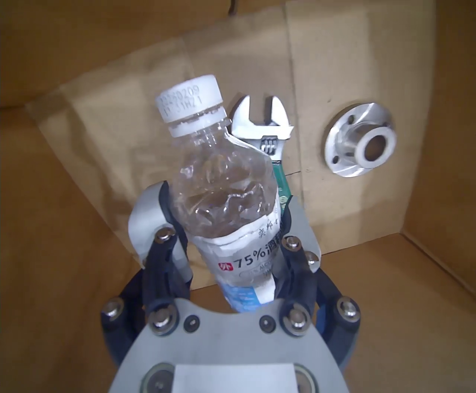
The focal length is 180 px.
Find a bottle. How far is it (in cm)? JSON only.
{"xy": [224, 188], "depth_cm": 8.4}
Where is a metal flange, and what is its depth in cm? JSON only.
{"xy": [361, 141], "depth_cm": 11.8}
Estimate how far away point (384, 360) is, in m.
0.113
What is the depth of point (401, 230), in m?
0.196
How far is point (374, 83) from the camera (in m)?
0.121
